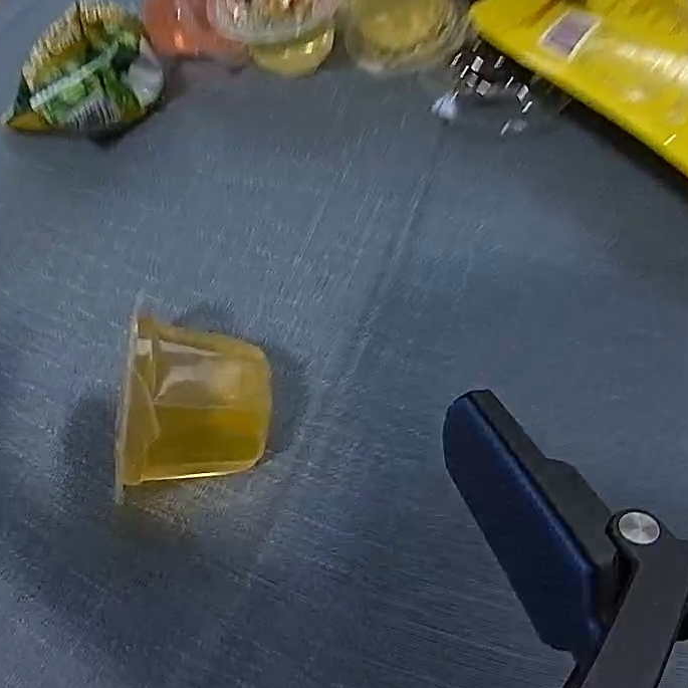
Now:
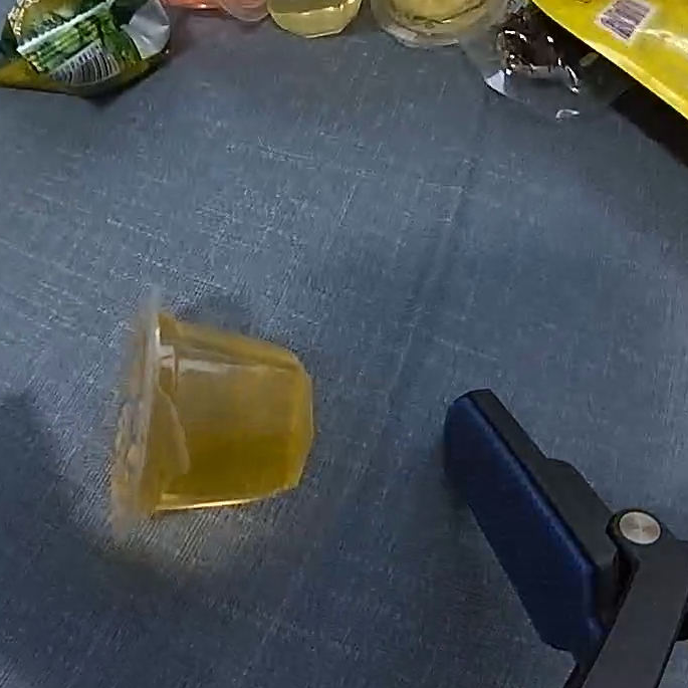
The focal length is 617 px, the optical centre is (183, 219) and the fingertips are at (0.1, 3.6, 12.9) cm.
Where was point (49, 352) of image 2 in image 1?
[66, 358]
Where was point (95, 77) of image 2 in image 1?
[100, 123]
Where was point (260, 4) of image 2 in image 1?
[243, 49]
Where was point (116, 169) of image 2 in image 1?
[120, 201]
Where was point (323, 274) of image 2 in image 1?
[294, 283]
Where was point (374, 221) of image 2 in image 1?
[339, 236]
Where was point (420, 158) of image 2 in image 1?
[381, 178]
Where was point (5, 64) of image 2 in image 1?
[23, 113]
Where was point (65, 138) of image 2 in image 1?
[75, 176]
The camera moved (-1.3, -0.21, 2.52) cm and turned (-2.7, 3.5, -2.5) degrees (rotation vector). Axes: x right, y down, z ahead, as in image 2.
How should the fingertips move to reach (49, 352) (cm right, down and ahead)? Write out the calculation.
Same point in image 1: (66, 358)
Lens distortion: small
Without the rotation = (66, 358) rotated by (2.7, -3.5, 2.5) degrees = (22, 323)
Parallax in y = 323 - 352 = -29 px
Pixels from centre = 323 - 219 = 104 px
Depth = (focal length * move down - pixels from centre * move ahead) / parallax = (617 * (-0.21) - 104 * 2.52) / (-29) = (-129.57 - 262.08) / (-29) = -391.65 / (-29) = 13.5 cm
Right of the camera = (x - centre x) * depth / focal length = (49 - 183) * 13.5 / 617 = -2.9 cm
Down from the camera = (y - centre y) * depth / focal length = (352 - 219) * 13.5 / 617 = 2.9 cm
From the fingertips = (right, down, depth) - fingertips = (-2.9, 2.9, 13.5) - (0.1, 3.6, 12.9) = (-3.0, -0.7, 0.6) cm
If I closed now, would that point be between the fingertips? maybe
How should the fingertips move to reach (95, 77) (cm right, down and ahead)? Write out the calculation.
Same point in image 1: (100, 123)
Lens distortion: small
Without the rotation = (100, 123) rotated by (2.7, -3.5, 2.5) degrees = (65, 87)
Parallax in x = 65 - 95 = -30 px
Pixels from centre = 65 - 183 = -118 px
Depth = (focal length * move right - pixels from centre * move ahead) / parallax = (617 * (-1.3) - (-118) * 2.52) / (-30) = (-802.1 - (-297.36)) / (-30) = -504.74 / (-30) = 16.8 cm
Right of the camera = (x - centre x) * depth / focal length = (95 - 183) * 16.8 / 617 = -2.4 cm
Down from the camera = (y - centre y) * depth / focal length = (77 - 219) * 16.8 / 617 = -3.9 cm
From the fingertips = (right, down, depth) - fingertips = (-2.4, -3.9, 16.8) - (0.1, 3.6, 12.9) = (-2.5, -7.5, 3.9) cm
If I closed now, would that point be between the fingertips? no
